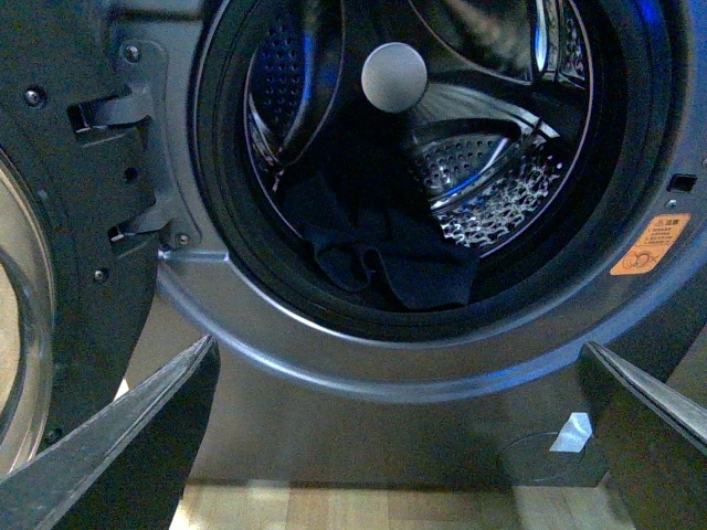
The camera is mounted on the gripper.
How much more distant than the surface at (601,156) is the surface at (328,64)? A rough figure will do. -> Behind the surface at (601,156), at a greater camera distance, sits the surface at (328,64), by 13 inches.
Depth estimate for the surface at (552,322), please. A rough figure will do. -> The camera is separated from the surface at (552,322) by 18 inches.
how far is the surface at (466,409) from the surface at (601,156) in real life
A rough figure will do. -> From the surface at (601,156) to the surface at (466,409) it is 12 inches.
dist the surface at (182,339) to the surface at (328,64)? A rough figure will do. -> The surface at (182,339) and the surface at (328,64) sit about 20 inches from each other.
